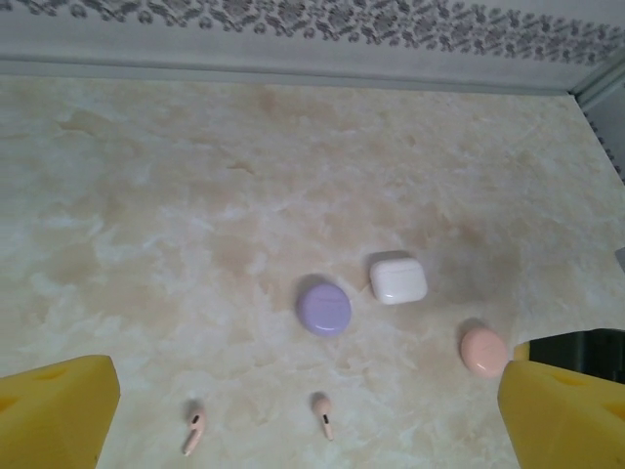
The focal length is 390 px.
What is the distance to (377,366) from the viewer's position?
35.9cm

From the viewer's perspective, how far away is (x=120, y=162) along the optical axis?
36.3 centimetres

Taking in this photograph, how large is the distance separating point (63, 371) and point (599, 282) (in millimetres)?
595

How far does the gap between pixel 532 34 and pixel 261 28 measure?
0.39 meters

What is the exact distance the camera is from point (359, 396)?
0.34 metres

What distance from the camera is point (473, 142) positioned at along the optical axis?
52.5 centimetres

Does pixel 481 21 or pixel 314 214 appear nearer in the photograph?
pixel 314 214

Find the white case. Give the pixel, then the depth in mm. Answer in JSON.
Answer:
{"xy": [397, 278], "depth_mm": 379}

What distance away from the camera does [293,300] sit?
360 mm

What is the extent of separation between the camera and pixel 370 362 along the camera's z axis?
0.36 meters

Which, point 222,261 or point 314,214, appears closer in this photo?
point 222,261

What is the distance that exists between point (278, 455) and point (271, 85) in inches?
15.24

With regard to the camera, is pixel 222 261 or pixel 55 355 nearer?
pixel 55 355

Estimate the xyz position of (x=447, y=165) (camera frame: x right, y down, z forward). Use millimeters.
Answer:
(182, -92, 491)

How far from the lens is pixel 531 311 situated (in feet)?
1.44

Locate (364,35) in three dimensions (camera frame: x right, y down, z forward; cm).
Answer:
(7.3, -25.0, 47.2)

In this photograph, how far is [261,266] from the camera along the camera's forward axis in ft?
1.20

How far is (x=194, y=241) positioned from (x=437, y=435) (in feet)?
0.94
